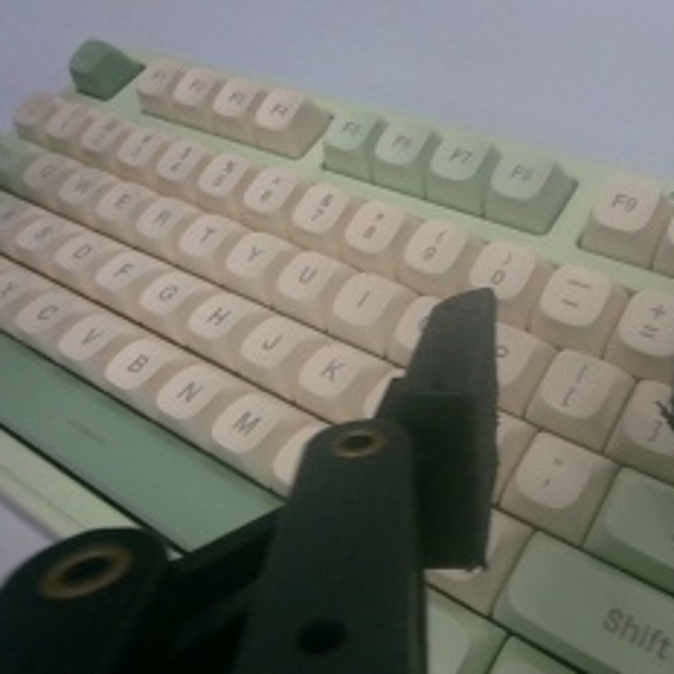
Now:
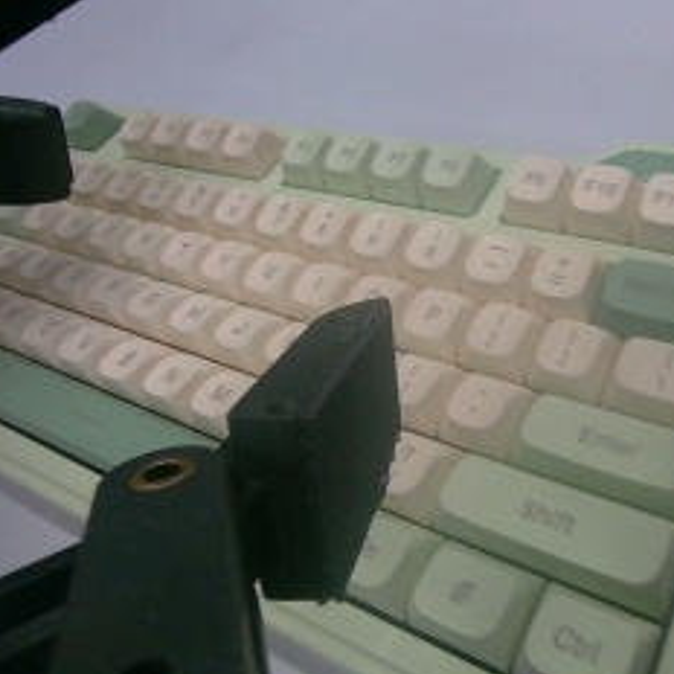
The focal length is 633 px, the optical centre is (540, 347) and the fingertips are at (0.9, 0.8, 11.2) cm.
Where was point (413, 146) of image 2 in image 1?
[481, 145]
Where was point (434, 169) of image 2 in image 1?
[505, 176]
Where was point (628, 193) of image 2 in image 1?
out of view
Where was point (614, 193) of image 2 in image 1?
out of view
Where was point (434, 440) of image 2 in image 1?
[499, 510]
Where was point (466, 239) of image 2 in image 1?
[541, 267]
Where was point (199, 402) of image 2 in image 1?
[220, 430]
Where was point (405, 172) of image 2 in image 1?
[470, 175]
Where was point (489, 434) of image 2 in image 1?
[565, 516]
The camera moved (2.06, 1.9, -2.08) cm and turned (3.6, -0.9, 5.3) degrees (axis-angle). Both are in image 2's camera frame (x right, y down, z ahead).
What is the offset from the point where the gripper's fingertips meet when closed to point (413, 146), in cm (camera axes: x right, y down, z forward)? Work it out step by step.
In image 1: (481, 145)
Lens distortion: small
With the camera's turn undone = (481, 145) rotated by (-3.6, 0.9, -5.3) degrees = (476, 194)
Shift in x = 476 − 413 = 63 px
Pixels from centre = 476 − 540 = -64 px
Depth = (focal length × move right − pixels from centre × move ahead) / shift = (633 × 2.06 − (-64) × (-2.08)) / 63 = (1303.98 − 133.12) / 63 = 1170.86 / 63 = 18.6 cm
Right of the camera = (x − centre x) × depth / focal length = (413 − 540) × 18.6 / 633 = -3.7 cm
Down from the camera = (y − centre y) × depth / focal length = (146 − 347) × 18.6 / 633 = -5.9 cm
From the fingertips = (right, down, depth) − fingertips = (-3.7, -5.9, 18.6) − (0.9, 0.8, 11.2) = (-4.6, -6.7, 7.4) cm
Between the fingers? no
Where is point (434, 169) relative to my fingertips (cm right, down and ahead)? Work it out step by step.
In image 1: (505, 176)
Lens distortion: small
With the camera's turn undone = (505, 176) rotated by (-3.6, 0.9, -5.3) degrees = (502, 222)
Shift in x = 502 − 434 = 68 px
Pixels from centre = 502 − 540 = -38 px
Depth = (focal length × move right − pixels from centre × move ahead) / shift = (633 × 2.06 − (-38) × (-2.08)) / 68 = (1303.98 − 79.04) / 68 = 1224.94 / 68 = 18.0 cm
Right of the camera = (x − centre x) × depth / focal length = (434 − 540) × 18.0 / 633 = -3.0 cm
Down from the camera = (y − centre y) × depth / focal length = (169 − 347) × 18.0 / 633 = -5.1 cm
From the fingertips = (right, down, depth) − fingertips = (-3.0, -5.1, 18.0) − (0.9, 0.8, 11.2) = (-3.9, -5.9, 6.8) cm
Between the fingers? no
